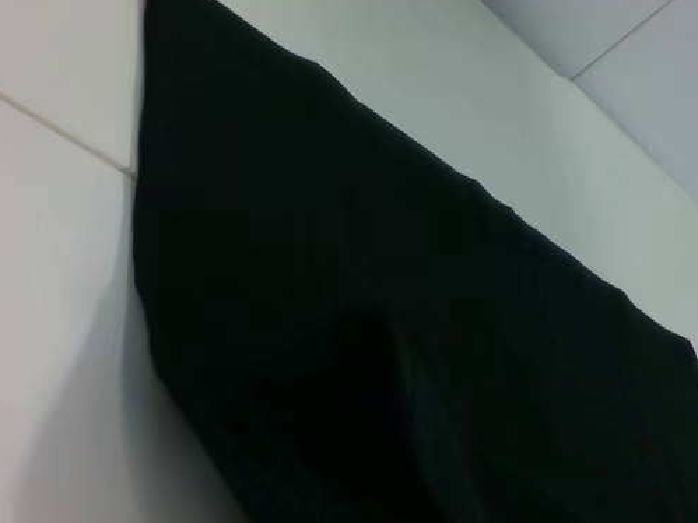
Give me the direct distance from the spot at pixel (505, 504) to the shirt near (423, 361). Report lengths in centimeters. 7.1 cm.
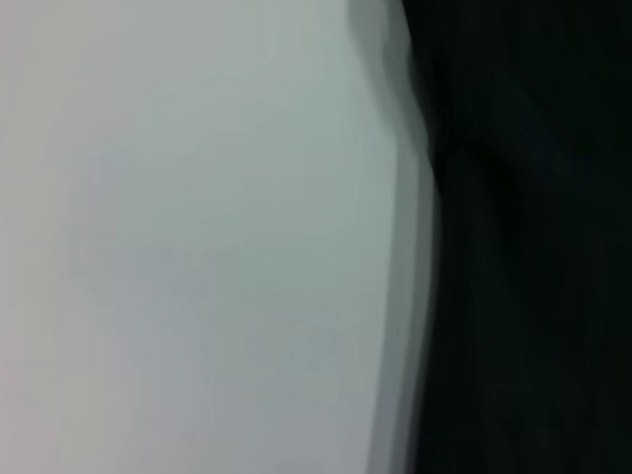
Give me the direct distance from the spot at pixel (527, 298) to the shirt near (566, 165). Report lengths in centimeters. 8.4 cm.
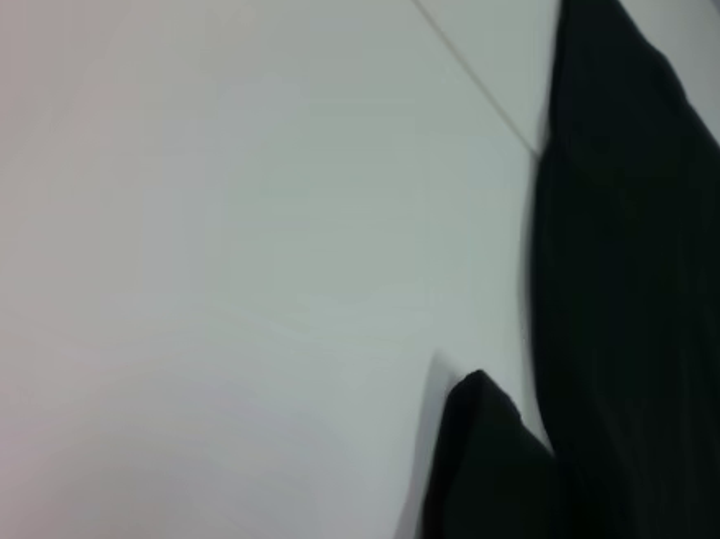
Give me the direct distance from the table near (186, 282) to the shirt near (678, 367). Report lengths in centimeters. 28.2 cm.
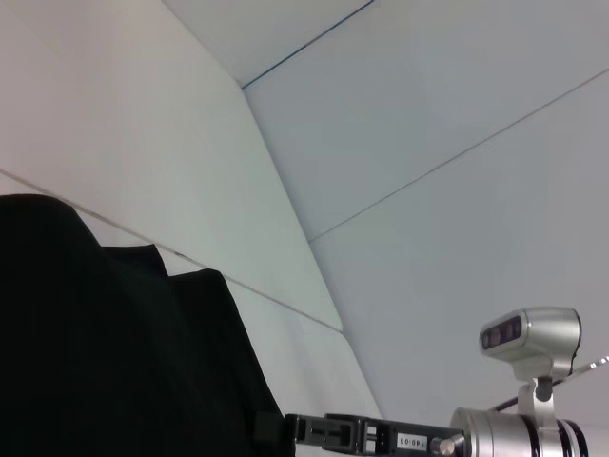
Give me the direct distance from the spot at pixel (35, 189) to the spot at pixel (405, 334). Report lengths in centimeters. 65.4 cm.
